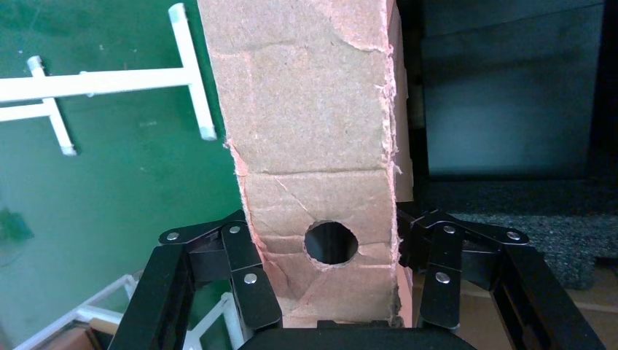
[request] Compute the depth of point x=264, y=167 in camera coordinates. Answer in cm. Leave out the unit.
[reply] 10.6
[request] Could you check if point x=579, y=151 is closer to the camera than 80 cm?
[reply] yes
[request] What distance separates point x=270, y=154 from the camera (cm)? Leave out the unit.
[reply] 10.5
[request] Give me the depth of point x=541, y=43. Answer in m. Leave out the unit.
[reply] 0.321
